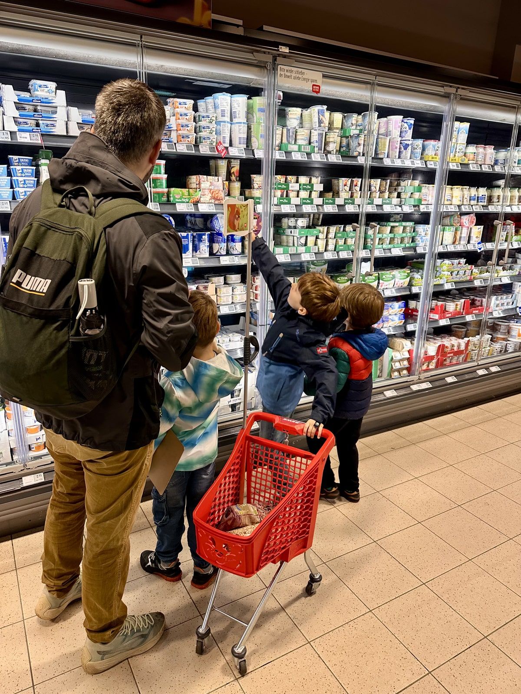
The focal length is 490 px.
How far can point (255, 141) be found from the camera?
9.07 ft

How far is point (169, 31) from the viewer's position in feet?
7.16

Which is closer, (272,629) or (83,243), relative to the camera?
(83,243)

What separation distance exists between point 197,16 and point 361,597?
2763 millimetres

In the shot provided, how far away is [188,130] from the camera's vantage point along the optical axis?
2.58 metres

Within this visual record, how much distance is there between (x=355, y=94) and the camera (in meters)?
3.04

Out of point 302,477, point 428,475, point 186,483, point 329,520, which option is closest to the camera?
point 302,477

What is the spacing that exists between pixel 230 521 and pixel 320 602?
62 cm

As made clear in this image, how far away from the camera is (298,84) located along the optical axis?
8.71ft

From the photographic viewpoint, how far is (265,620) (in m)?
1.95

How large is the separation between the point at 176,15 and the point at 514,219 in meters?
3.41

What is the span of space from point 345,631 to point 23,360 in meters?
1.57

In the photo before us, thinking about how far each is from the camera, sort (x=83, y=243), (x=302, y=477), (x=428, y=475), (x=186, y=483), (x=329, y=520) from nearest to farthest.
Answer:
(x=83, y=243), (x=302, y=477), (x=186, y=483), (x=329, y=520), (x=428, y=475)

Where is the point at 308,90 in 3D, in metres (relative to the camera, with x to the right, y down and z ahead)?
(0.27, -1.43, 2.75)

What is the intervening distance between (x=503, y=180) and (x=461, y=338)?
135 centimetres

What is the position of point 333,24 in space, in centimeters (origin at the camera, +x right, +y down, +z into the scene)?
(54, -240, 368)

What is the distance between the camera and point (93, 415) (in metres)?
1.41

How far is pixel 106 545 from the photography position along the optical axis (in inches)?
62.1

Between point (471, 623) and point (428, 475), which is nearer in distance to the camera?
point (471, 623)

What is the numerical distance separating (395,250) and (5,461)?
2.91 meters

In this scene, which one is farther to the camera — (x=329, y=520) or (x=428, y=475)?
(x=428, y=475)

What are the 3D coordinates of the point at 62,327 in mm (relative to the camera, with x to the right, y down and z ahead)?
(-495, -48, 1238)

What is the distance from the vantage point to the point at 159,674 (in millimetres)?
1728
